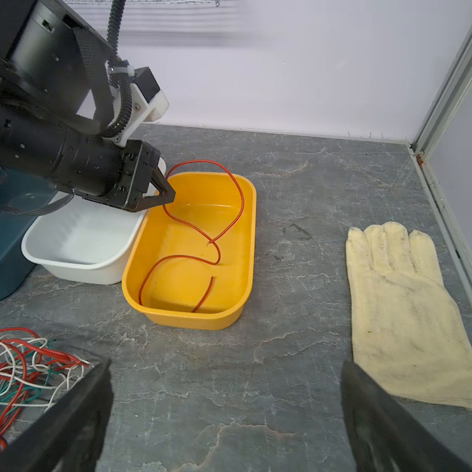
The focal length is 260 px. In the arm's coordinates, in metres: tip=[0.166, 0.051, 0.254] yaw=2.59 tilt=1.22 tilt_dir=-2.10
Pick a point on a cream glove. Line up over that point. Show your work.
Cream glove: pixel (411, 345)
Spot straight below the gripper: (236, 452)
Offset right in the image ≈ 0.218 m
Offset up in the image ≈ 0.093 m
Image right, in the arm's axes = (cos(yaw), sin(yaw)) = (cos(2.59), sin(2.59)) = (-0.852, 0.524)
Image up, in the arm's axes = (-sin(yaw), cos(yaw)) = (-0.524, -0.852)
Move = offset right * image right + offset up * image up = 0.218 * (-0.852, 0.524) + 0.093 * (-0.524, -0.852) = (-0.234, 0.035) m
Goal = tip + move = (0.166, 0.051) + (-0.234, 0.035) = (-0.068, 0.086) m
Distance to move = sqrt((-0.234)^2 + 0.035^2) = 0.237 m
Lined up already (within 0.02 m)? 0.237 >= 0.02, so no
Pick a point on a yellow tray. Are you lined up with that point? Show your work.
Yellow tray: pixel (206, 203)
Spot straight below the gripper: (236, 452)
Offset right in the image ≈ -0.041 m
Offset up in the image ≈ 0.335 m
Image right, in the arm's axes = (cos(yaw), sin(yaw)) = (cos(2.59), sin(2.59)) = (-0.852, 0.524)
Image up, in the arm's axes = (-sin(yaw), cos(yaw)) = (-0.524, -0.852)
Move = offset right * image right + offset up * image up = -0.041 * (-0.852, 0.524) + 0.335 * (-0.524, -0.852) = (-0.141, -0.307) m
Goal = tip + move = (0.166, 0.051) + (-0.141, -0.307) = (0.025, -0.256) m
Distance to move = sqrt((-0.141)^2 + (-0.307)^2) = 0.338 m
Lined up (within 0.02 m)? 0.338 >= 0.02, so no
